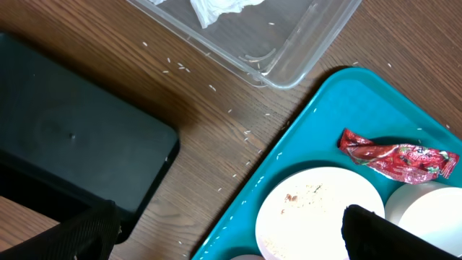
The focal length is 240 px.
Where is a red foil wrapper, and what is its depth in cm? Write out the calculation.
Pixel: (411, 163)
Endpoints: (393, 179), (400, 144)
Size in the image = sqrt((400 - 393)**2 + (179 - 144)**2) = 36 px
Real size ~ 4.8 cm
Distance from the camera = focal length * real size / size in the image = 240 * 4.8 / 36 = 32.0 cm
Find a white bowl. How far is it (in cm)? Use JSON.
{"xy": [297, 230], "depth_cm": 35.1}
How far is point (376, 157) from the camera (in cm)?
30.2
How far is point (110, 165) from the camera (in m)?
0.323
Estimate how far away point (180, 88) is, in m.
0.304
